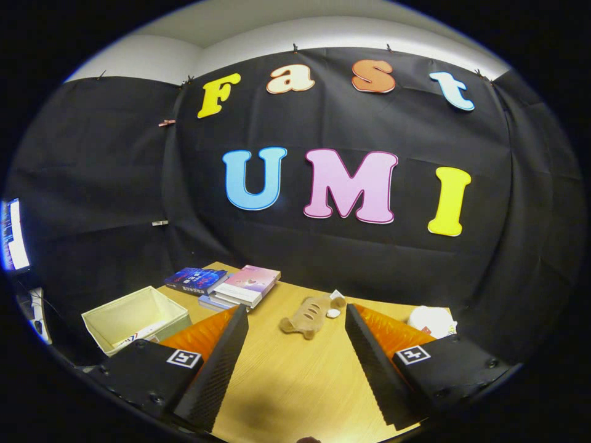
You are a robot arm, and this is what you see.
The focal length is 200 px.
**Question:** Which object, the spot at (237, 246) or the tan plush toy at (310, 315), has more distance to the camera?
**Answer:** the spot at (237, 246)

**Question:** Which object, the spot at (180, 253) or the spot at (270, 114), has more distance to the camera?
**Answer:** the spot at (180, 253)

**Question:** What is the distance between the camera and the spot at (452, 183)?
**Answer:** 57.8 cm

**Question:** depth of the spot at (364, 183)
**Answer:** 70.2 cm

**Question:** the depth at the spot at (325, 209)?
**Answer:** 77.8 cm

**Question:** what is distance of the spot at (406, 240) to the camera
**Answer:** 68.2 cm

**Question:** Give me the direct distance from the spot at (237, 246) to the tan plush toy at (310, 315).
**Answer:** 59.6 cm

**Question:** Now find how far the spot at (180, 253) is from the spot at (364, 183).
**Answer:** 110.5 cm

